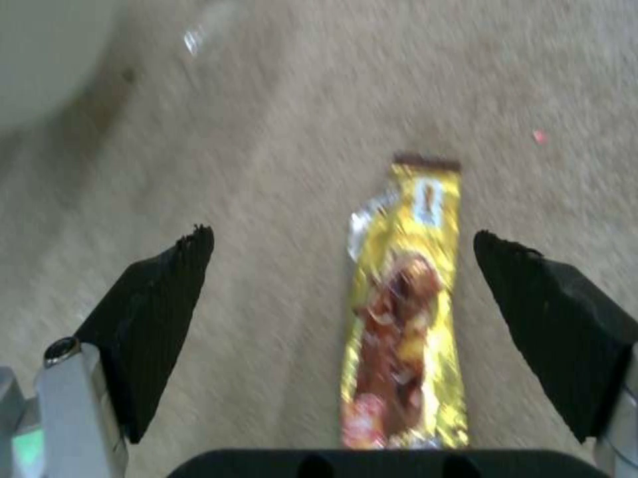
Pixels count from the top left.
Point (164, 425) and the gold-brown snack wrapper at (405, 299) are 17.8 cm apart.
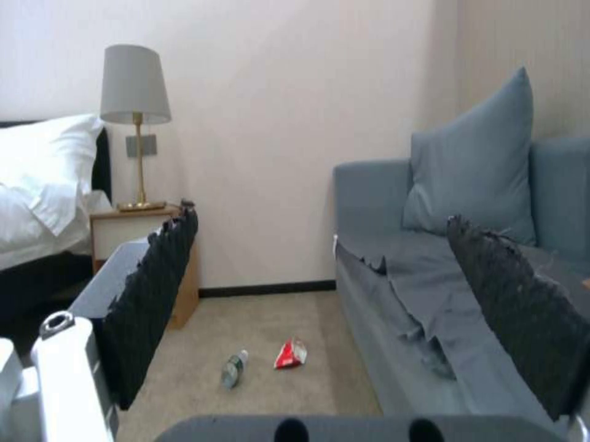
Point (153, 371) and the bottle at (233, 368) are 35.1 cm apart.
